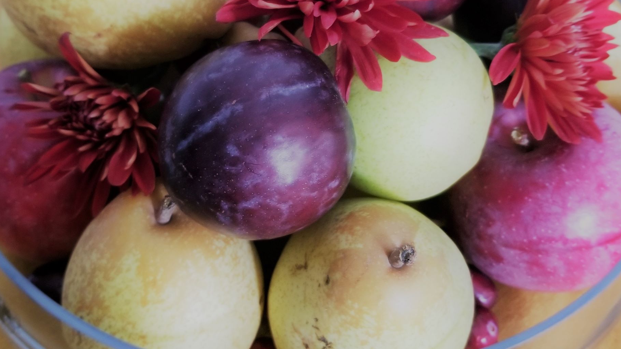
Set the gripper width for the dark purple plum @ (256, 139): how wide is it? ~6.3 centimeters
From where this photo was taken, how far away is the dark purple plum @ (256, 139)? ~27.1 centimeters
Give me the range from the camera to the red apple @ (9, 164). ~32.0 centimeters
